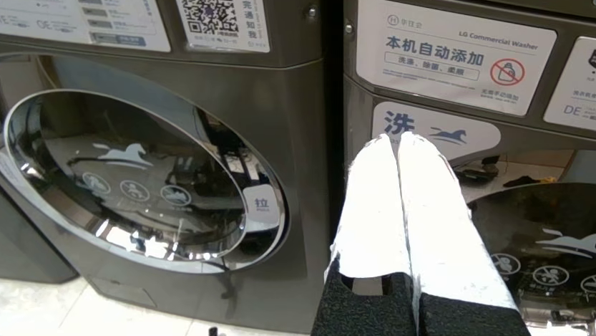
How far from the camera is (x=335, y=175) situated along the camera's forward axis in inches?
29.45

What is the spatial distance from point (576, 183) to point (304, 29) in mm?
374

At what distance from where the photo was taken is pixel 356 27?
1.577 feet

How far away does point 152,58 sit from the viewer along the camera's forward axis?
1.942 feet

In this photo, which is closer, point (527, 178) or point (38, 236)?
point (527, 178)

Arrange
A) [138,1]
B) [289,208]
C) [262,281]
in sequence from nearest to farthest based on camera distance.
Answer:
[138,1] < [289,208] < [262,281]

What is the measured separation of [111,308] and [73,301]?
109mm

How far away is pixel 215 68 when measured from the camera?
58.4cm

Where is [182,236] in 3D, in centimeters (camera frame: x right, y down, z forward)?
(-22.0, 13.1, 93.1)

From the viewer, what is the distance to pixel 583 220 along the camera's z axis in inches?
22.81

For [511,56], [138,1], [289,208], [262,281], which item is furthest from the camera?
[262,281]

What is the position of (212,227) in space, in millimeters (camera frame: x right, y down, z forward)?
(-155, 110, 889)

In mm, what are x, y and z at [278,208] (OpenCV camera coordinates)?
(-31, 66, 786)

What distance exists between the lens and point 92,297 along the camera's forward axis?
133.8cm

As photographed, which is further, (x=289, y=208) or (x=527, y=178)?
(x=289, y=208)

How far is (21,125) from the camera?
0.796 m

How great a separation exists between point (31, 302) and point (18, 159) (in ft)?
2.167

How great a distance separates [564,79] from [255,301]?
86.0 cm

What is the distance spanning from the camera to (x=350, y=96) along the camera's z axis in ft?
1.836

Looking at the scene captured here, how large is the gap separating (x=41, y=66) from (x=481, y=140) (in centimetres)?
57.9

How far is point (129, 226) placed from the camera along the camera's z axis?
95.0 cm

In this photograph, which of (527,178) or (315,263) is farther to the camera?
(315,263)

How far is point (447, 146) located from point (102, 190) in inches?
24.85
